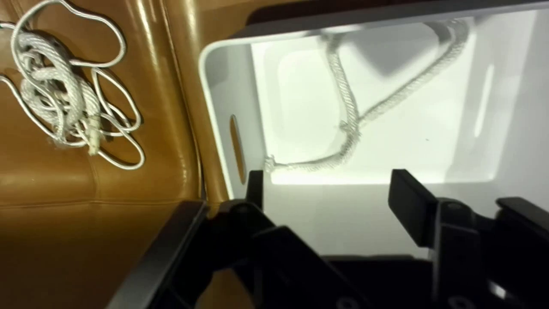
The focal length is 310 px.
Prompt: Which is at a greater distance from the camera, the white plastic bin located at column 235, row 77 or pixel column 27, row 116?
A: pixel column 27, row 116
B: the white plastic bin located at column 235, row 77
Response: A

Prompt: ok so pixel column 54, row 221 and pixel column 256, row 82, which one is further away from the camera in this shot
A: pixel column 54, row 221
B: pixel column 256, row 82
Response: A

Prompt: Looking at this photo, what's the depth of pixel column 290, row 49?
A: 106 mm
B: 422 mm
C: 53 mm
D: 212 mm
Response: B

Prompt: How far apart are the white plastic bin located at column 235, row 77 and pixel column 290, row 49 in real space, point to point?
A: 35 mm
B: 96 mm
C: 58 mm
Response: B

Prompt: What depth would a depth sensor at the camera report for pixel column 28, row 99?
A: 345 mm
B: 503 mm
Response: B

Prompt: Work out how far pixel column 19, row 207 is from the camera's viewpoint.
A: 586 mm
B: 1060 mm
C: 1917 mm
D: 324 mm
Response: A

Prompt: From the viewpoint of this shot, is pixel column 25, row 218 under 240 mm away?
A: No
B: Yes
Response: A

